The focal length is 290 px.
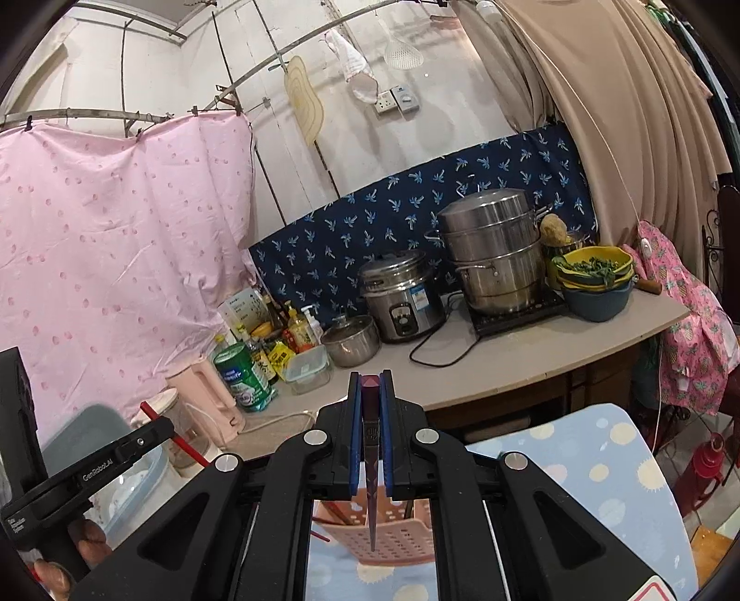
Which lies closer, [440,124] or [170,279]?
[170,279]

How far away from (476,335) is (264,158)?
116.3cm

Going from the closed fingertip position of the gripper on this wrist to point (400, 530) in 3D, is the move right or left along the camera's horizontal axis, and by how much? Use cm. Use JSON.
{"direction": "right", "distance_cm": 3.2}

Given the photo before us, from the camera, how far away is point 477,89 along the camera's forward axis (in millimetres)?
872

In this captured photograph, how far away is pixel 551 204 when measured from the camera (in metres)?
0.84

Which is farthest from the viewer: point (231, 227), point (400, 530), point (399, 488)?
point (231, 227)

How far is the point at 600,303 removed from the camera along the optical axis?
54.0 cm

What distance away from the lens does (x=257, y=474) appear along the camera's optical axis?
0.218 ft

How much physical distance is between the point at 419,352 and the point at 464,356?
0.15m

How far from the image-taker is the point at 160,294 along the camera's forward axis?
0.71 metres

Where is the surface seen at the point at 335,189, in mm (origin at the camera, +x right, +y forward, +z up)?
(-157, 1138, 514)

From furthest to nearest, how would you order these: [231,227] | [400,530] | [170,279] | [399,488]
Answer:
1. [231,227]
2. [170,279]
3. [400,530]
4. [399,488]

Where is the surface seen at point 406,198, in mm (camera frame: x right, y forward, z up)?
(128, 994, 414)

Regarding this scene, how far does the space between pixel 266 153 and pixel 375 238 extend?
2.214 feet

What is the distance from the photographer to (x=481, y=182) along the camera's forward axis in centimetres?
92.2

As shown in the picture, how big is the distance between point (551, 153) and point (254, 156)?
1.26 metres

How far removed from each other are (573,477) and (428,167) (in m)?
1.01

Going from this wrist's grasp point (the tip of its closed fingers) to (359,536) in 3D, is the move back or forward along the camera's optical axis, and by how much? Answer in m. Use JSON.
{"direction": "forward", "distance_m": 0.145}

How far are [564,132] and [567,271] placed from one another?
25.26 inches

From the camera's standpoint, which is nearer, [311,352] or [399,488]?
[399,488]

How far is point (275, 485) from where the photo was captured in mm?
57

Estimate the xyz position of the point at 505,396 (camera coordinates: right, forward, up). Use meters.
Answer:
(0.348, 0.669, -0.224)

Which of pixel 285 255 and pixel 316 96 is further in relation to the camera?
pixel 285 255

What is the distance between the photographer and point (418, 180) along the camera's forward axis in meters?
0.96

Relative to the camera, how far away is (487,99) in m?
0.88

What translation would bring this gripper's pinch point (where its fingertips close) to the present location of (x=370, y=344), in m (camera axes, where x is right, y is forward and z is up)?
(-0.007, 0.776, -0.071)

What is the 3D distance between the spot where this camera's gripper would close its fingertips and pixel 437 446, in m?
0.06
